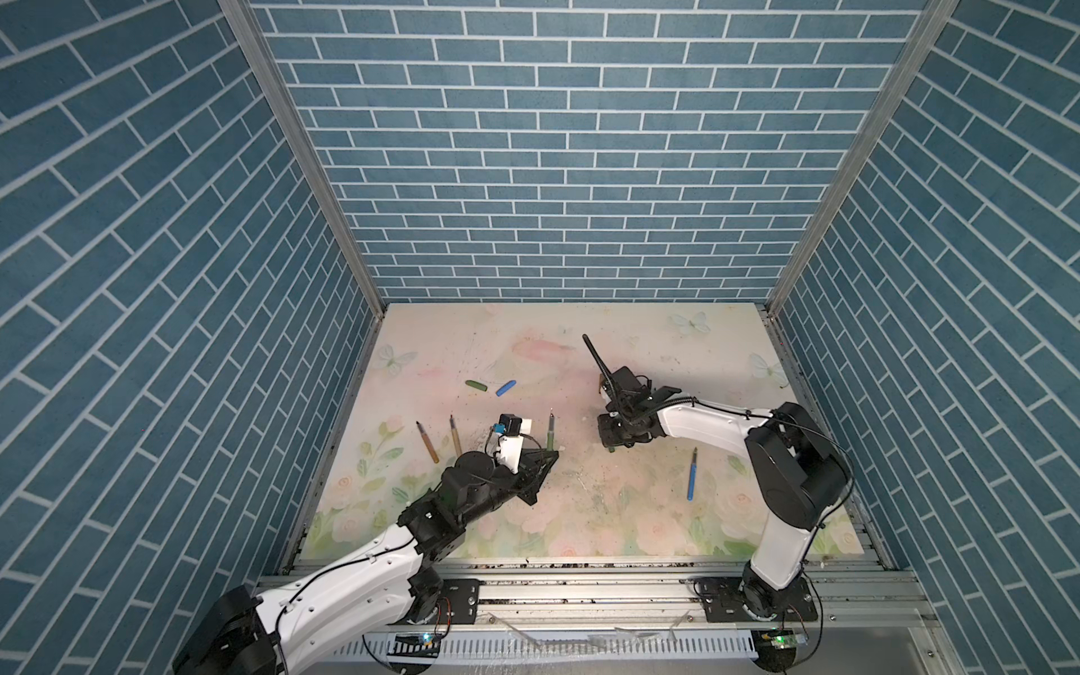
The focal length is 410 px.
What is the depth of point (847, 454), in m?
0.967
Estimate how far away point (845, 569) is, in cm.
81.4
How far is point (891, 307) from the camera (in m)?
0.833
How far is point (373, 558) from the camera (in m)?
0.526
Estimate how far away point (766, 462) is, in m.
0.490
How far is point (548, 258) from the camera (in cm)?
113.8
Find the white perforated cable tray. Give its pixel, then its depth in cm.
(451, 648), 71.2 cm
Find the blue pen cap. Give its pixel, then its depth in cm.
(508, 386), 105.1 cm
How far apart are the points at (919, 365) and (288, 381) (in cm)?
123.0
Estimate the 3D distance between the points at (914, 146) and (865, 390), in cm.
48.8
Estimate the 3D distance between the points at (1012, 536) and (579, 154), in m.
0.990
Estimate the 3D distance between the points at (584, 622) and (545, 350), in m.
0.631
